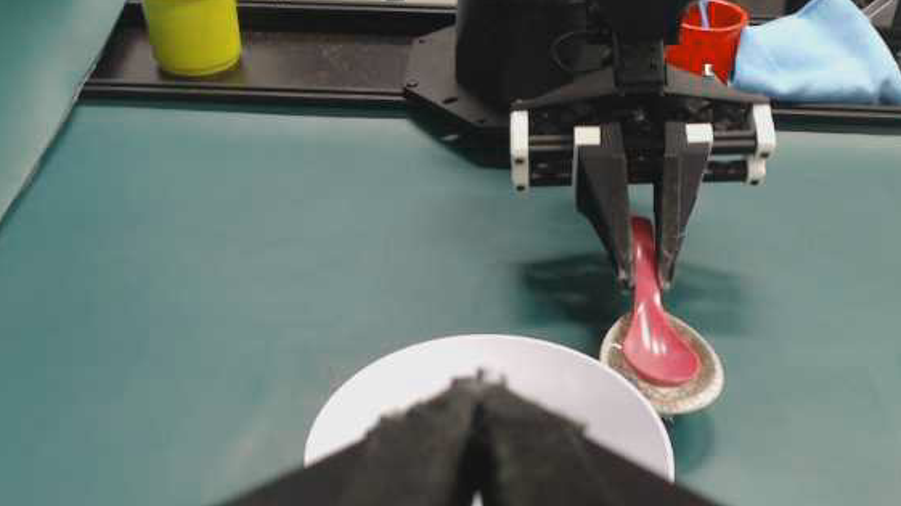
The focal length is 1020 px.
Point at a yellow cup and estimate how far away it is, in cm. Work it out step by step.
Pixel: (191, 28)
Edge pixels: (150, 36), (240, 36)
Size in the image = 240 − 150 = 90 px
Physical size ≈ 7.0 cm
Depth = focal length × physical size / size in the image = 1020 × 7.0 / 90 = 79.3 cm
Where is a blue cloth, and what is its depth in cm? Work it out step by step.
Pixel: (821, 50)
Edge pixels: (738, 47), (889, 50)
Size in the image = √((889 − 738)² + (50 − 47)²) = 151 px
Physical size ≈ 12.5 cm
Depth = focal length × physical size / size in the image = 1020 × 12.5 / 151 = 84.4 cm
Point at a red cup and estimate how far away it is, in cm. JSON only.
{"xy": [715, 34], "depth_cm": 76.9}
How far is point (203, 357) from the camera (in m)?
0.555
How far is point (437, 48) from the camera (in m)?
0.807
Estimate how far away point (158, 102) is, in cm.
78.3
